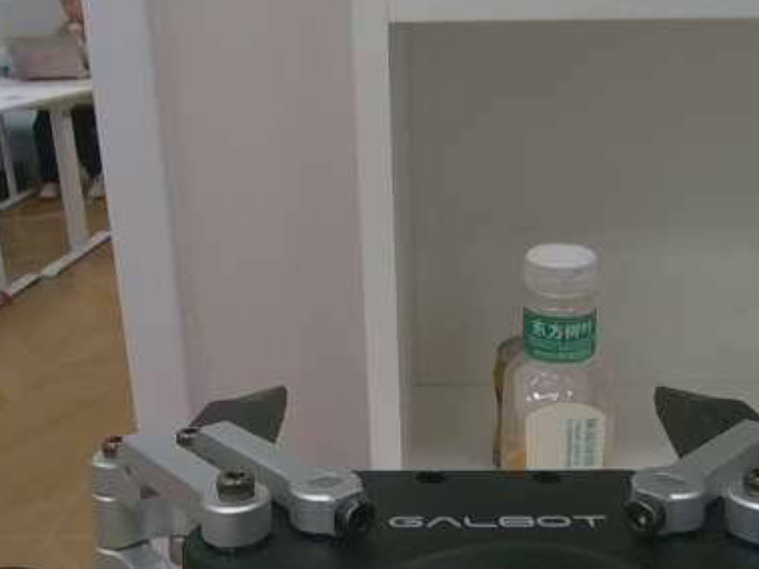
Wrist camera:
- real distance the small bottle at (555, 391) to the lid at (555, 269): 0.068 m
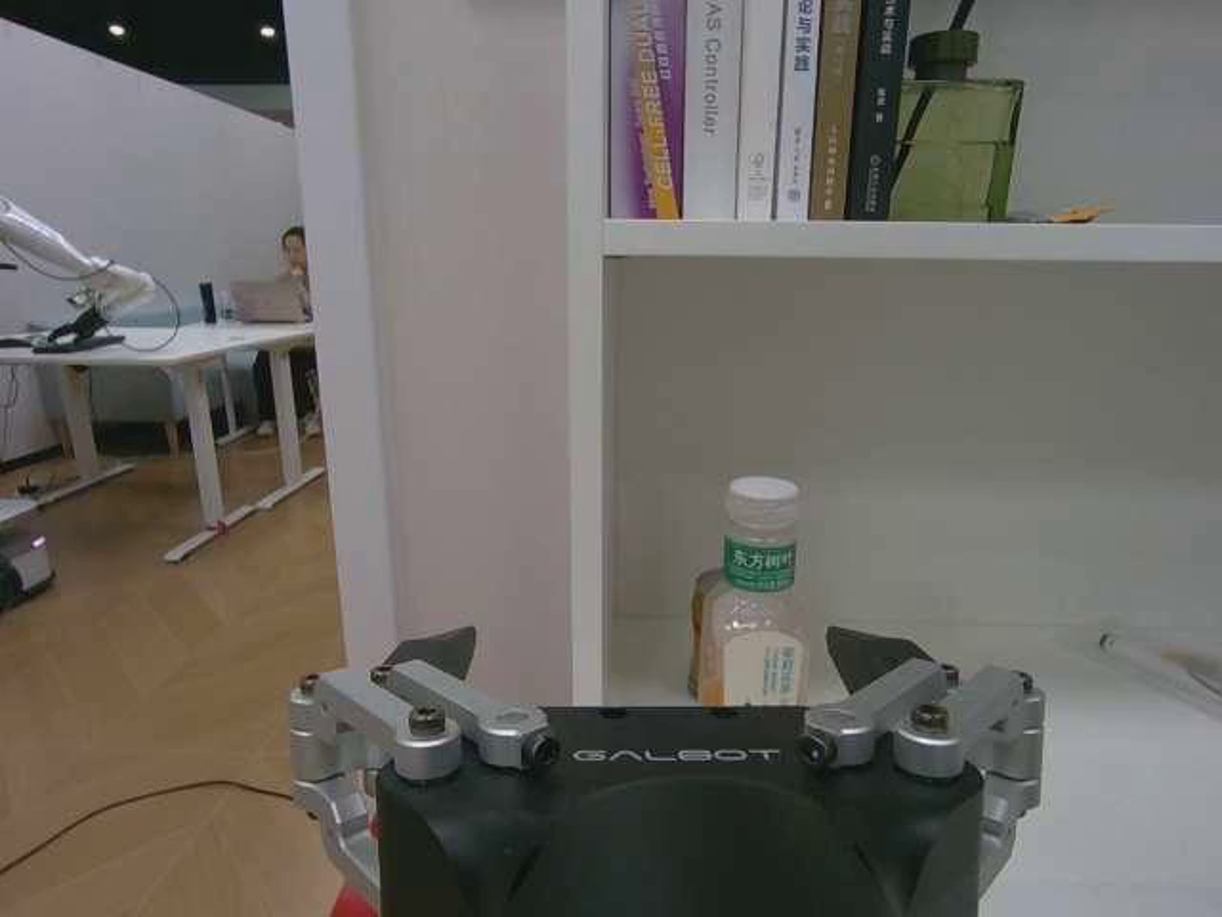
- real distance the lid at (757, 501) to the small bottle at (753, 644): 0.081 m
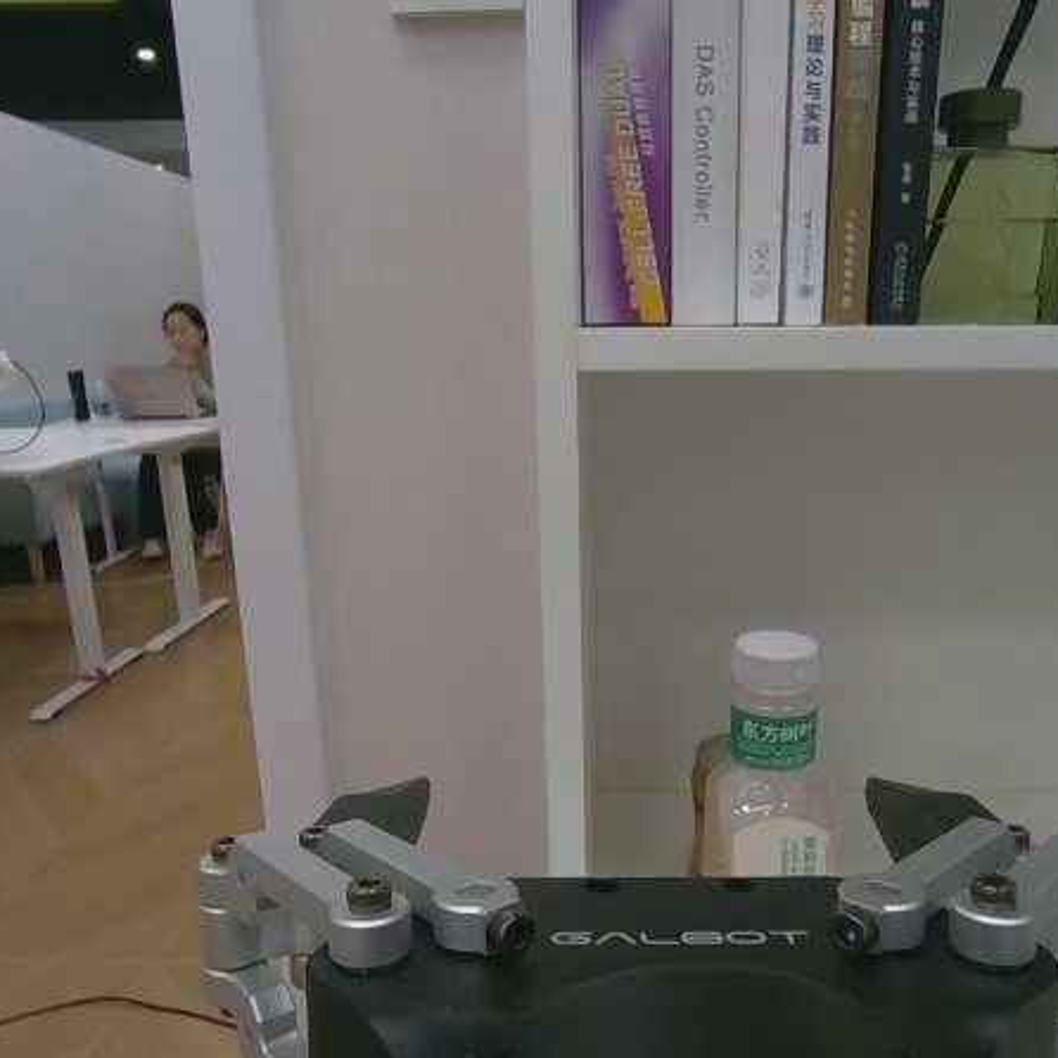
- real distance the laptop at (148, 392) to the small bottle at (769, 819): 4.046 m
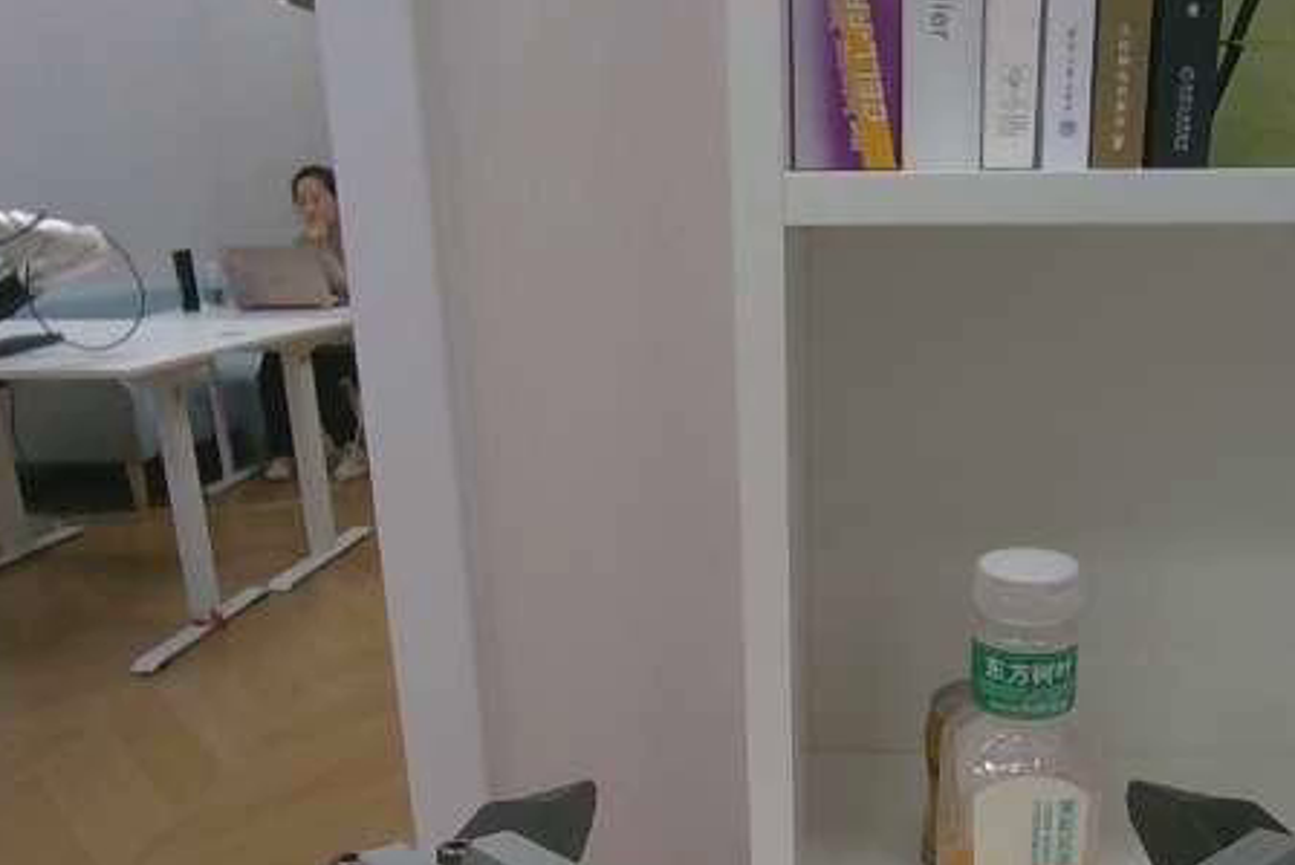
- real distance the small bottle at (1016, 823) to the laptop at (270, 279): 4.053 m
